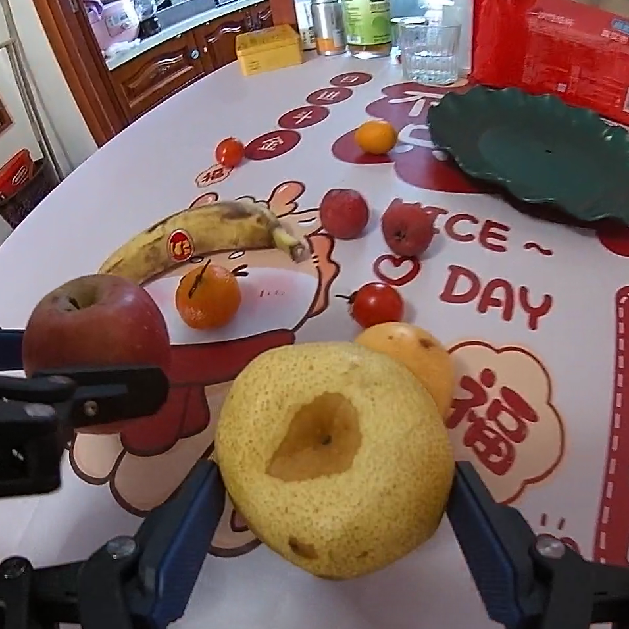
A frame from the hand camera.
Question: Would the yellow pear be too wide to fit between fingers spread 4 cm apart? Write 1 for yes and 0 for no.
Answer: 1

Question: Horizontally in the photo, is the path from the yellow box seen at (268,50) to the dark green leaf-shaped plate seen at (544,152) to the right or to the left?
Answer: right

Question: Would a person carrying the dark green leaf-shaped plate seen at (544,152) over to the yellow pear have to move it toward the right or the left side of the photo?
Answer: left

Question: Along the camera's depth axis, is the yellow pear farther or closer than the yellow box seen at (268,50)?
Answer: closer

